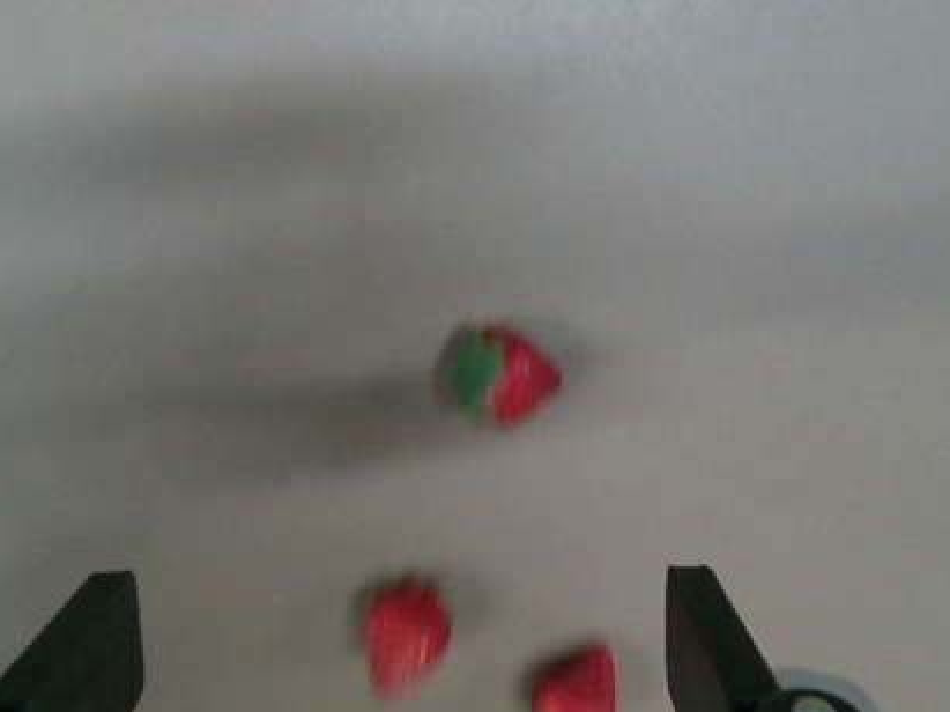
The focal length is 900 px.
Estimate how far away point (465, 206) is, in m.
0.291
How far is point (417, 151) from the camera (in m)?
0.286
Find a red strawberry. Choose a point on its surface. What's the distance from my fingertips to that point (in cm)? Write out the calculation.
Where the fingertips would meet: at (404, 585), depth ≈ 16.4 cm
Red strawberry: at (407, 625), depth ≈ 29.9 cm
Ahead = object depth − fingertip depth = 29.9 − 16.4 = 13.5 cm
Right of the fingertips ≈ -0.8 cm
Down from the fingertips ≈ 6.3 cm
Straight-line distance = √(ahead² + right² + down²) = √(13.5² + (-0.8)² + 6.3²) = 14.9 cm
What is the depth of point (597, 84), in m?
0.283
